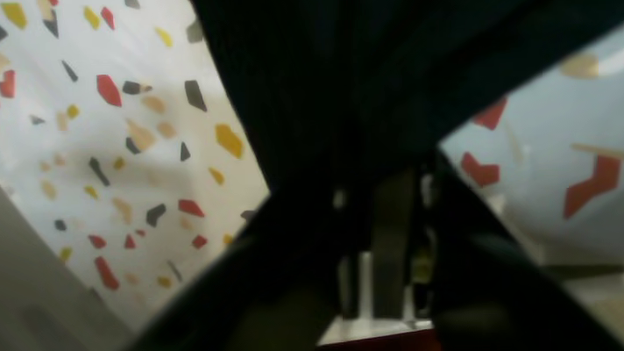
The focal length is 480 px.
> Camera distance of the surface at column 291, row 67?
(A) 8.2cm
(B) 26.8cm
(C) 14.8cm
C
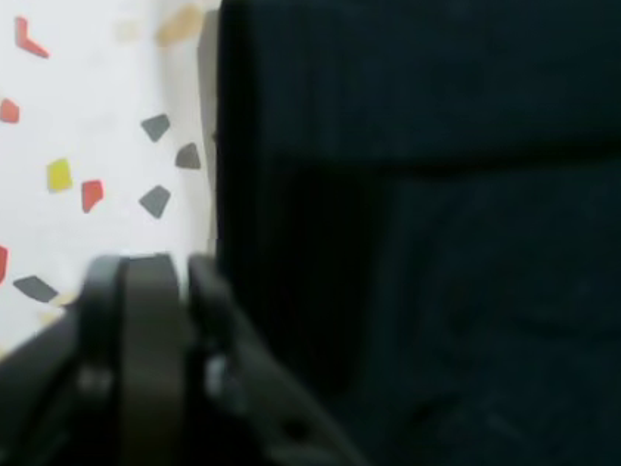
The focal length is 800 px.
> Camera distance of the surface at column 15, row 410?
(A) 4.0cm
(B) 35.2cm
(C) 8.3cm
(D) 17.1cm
C
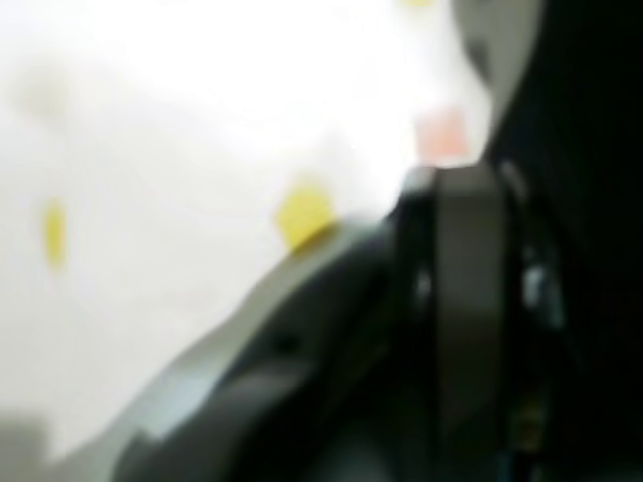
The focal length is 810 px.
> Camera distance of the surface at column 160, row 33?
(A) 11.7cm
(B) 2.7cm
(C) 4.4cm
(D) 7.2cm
A
